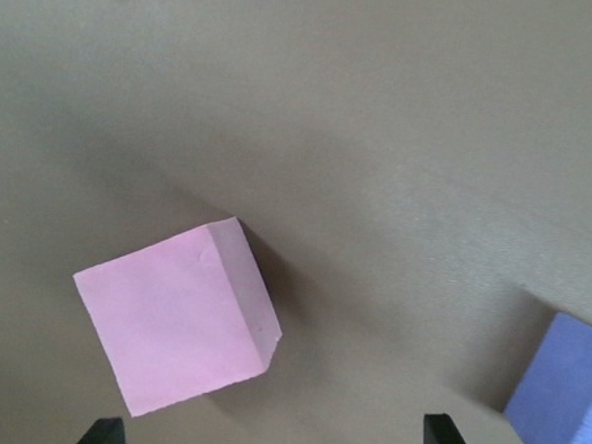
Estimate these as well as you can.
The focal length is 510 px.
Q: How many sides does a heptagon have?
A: Seven sides.
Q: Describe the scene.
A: A pink block sits on a plain grey-brown surface, left of centre. Part of a blue block shows at the lower right edge, and two dark gripper tips poke in at the bottom. Soft shadows fall around the blocks.
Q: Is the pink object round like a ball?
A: No, it's a block with flat faces.
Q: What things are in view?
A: A pink block, part of a blue block, and two dark gripper tips on a plain surface.
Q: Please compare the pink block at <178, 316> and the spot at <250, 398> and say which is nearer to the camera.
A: pink block at <178, 316>
